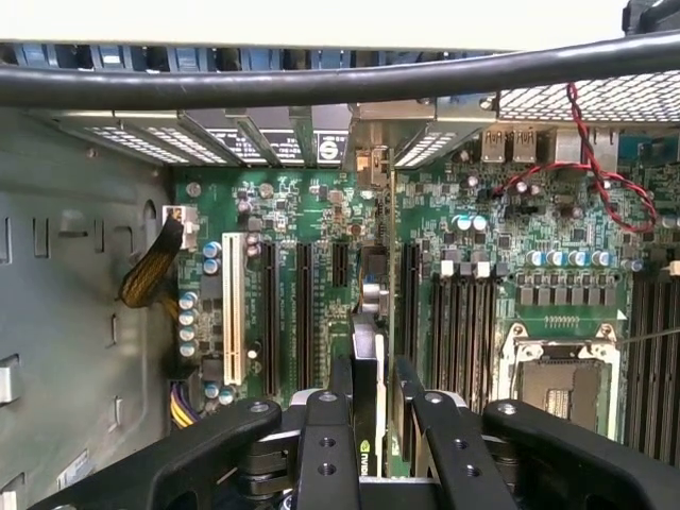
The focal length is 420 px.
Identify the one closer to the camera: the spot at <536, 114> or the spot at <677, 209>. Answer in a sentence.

Of the spot at <536, 114> and the spot at <677, 209>, the lower depth value goes to the spot at <536, 114>.

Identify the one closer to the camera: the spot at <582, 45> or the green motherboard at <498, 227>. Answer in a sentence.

Of the spot at <582, 45> and the green motherboard at <498, 227>, the lower depth value goes to the spot at <582, 45>.

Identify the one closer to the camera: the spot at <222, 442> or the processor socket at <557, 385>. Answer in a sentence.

Of the spot at <222, 442> and the processor socket at <557, 385>, the lower depth value goes to the spot at <222, 442>.

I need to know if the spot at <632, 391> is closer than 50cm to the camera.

yes

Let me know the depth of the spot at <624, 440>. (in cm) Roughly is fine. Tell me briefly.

The spot at <624, 440> lies at roughly 26cm from the camera.

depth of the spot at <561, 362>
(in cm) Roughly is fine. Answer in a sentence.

The photo places the spot at <561, 362> at a depth of 25cm.

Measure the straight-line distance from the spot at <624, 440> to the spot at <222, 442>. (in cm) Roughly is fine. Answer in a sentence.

The distance of the spot at <624, 440> from the spot at <222, 442> is about 28cm.

